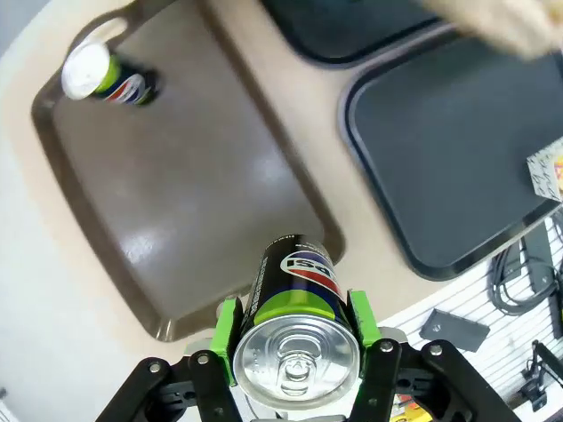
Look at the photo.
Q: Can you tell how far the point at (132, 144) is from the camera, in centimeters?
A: 35.8
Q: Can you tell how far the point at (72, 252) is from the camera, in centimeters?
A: 40.4
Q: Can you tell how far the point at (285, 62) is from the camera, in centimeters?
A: 32.8
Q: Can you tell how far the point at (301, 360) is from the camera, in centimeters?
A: 10.9
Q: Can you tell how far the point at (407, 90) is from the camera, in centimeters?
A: 32.0
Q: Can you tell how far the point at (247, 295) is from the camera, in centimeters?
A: 38.5
